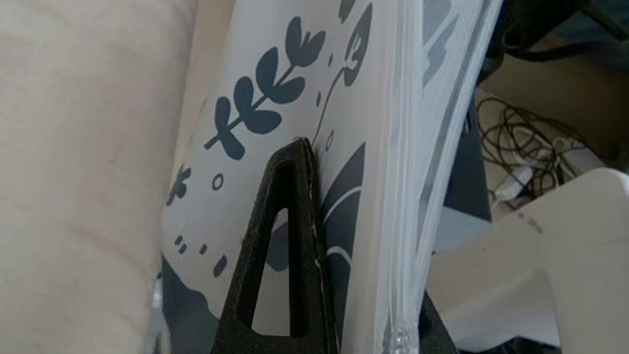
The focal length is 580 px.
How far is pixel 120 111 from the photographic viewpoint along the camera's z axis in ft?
0.79

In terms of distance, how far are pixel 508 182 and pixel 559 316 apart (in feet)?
4.89

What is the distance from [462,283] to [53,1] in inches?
10.97

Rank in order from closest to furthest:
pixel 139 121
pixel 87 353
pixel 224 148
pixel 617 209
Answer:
pixel 224 148
pixel 87 353
pixel 139 121
pixel 617 209

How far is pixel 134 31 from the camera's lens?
264 millimetres

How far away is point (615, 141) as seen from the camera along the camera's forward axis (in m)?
2.11

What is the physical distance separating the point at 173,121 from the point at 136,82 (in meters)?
0.03

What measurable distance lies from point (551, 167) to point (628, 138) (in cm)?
43.2

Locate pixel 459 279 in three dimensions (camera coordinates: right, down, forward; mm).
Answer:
(89, 64, 370)

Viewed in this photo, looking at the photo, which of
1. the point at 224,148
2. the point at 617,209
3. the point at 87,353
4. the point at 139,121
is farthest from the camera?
the point at 617,209

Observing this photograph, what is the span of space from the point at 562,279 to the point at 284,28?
0.704 ft

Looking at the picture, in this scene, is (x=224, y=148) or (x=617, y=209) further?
(x=617, y=209)

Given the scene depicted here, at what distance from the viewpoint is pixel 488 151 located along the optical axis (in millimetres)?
1754

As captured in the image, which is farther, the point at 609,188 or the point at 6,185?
the point at 609,188

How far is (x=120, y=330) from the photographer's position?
0.20 meters

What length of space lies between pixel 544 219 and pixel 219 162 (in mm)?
215

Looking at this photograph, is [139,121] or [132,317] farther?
[139,121]

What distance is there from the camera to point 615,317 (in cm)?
26.5

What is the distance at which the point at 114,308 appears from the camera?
0.20m

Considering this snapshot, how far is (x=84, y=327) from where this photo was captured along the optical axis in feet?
0.63

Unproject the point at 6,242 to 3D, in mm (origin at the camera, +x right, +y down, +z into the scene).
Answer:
(-106, 22, 190)

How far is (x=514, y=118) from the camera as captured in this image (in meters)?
1.92

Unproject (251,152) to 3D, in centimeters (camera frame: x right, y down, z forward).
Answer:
(-1.8, -0.7, 15.6)
